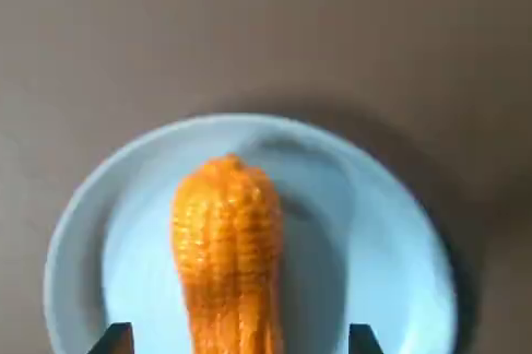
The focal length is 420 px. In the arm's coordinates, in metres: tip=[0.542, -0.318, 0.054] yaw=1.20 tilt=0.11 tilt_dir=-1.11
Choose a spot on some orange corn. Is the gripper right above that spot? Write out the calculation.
Orange corn: at (231, 293)
Spot straight below the gripper: (245, 324)
Error right in the picture ≈ -0.005 m
Error up in the picture ≈ 0.013 m
Picture right, in the arm's axes = (cos(yaw), sin(yaw)) = (cos(1.20), sin(1.20)) = (0.362, 0.932)
Picture up, in the arm's axes = (-sin(yaw), cos(yaw)) = (-0.932, 0.362)
Move = error right * picture right + error up * picture up = -0.005 * (0.362, 0.932) + 0.013 * (-0.932, 0.362) = (-0.014, 0.000) m
New position = tip + move = (0.542, -0.318) + (-0.014, 0.000) = (0.528, -0.318) m
Distance to move = sqrt((-0.014)^2 + 0.000^2) = 0.014 m
Lined up (within 0.02 m)? 0.014 < 0.02, so yes
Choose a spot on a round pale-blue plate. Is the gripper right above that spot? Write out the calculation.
Round pale-blue plate: at (385, 270)
Spot straight below the gripper: (245, 324)
Error right in the picture ≈ 0.059 m
Error up in the picture ≈ 0.008 m
Picture right, in the arm's axes = (cos(yaw), sin(yaw)) = (cos(1.20), sin(1.20)) = (0.362, 0.932)
Picture up, in the arm's axes = (-sin(yaw), cos(yaw)) = (-0.932, 0.362)
Move = error right * picture right + error up * picture up = 0.059 * (0.362, 0.932) + 0.008 * (-0.932, 0.362) = (0.014, 0.058) m
New position = tip + move = (0.542, -0.318) + (0.014, 0.058) = (0.556, -0.260) m
Distance to move = sqrt(0.014^2 + 0.058^2) = 0.060 m
Lined up (within 0.02 m)? 0.060 >= 0.02, so no
